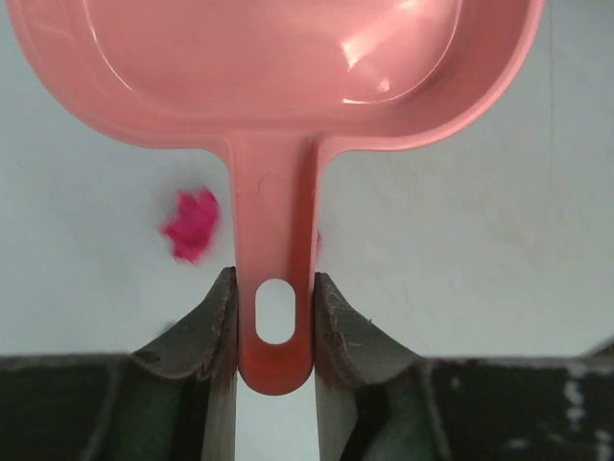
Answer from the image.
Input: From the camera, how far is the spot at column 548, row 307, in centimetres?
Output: Approximately 33.9 centimetres.
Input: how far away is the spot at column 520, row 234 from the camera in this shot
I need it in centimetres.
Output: Somewhere near 34.4 centimetres.
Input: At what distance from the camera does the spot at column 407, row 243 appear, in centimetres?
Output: Around 36.2 centimetres.
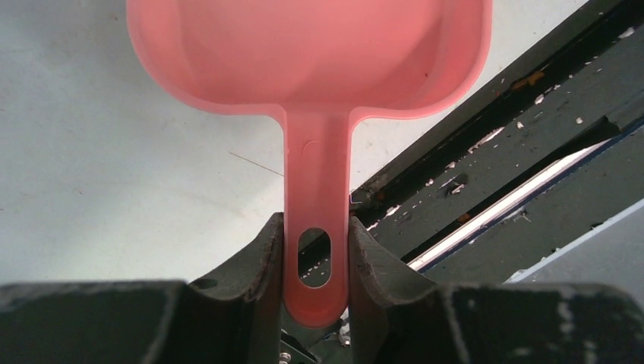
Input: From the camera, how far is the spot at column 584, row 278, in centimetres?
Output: Approximately 26.6 centimetres.
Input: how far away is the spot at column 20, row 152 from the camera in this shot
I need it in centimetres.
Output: Somewhere near 18.4 centimetres.
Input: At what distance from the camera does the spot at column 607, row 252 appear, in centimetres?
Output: Around 25.4 centimetres.
